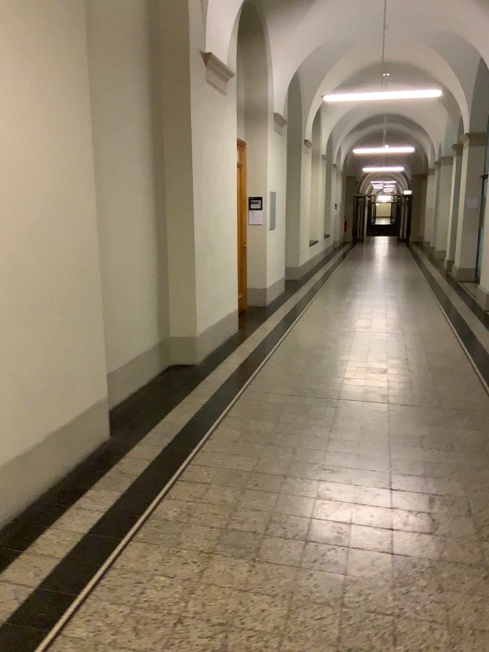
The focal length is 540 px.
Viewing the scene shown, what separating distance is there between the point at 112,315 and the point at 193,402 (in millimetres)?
941

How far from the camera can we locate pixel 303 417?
4074 mm

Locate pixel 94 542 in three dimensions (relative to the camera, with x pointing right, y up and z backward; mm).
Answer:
(-707, -1060, -2564)

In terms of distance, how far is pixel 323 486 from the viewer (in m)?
3.07

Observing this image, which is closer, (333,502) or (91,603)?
(91,603)

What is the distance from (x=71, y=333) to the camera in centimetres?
323

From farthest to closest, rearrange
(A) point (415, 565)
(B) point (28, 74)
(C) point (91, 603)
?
1. (B) point (28, 74)
2. (A) point (415, 565)
3. (C) point (91, 603)

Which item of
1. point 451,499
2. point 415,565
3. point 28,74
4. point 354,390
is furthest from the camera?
point 354,390

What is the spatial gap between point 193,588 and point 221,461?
46.0 inches

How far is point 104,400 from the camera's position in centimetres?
377

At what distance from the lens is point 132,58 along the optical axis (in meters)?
4.34

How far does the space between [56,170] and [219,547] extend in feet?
7.01

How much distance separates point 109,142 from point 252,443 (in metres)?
2.47

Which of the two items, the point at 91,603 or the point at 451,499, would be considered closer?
the point at 91,603

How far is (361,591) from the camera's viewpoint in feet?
7.32

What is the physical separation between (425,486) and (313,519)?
0.74 metres

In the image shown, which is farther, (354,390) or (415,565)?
(354,390)

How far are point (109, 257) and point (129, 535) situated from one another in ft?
7.15

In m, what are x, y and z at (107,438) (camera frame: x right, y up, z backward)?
(-0.94, -0.82, -3.71)

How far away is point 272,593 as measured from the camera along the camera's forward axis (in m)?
2.22

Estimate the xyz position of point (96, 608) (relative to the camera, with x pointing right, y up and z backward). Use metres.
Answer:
(-0.58, -1.14, -2.13)

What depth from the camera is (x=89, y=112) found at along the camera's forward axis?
329 centimetres

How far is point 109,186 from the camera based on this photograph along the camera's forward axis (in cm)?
409
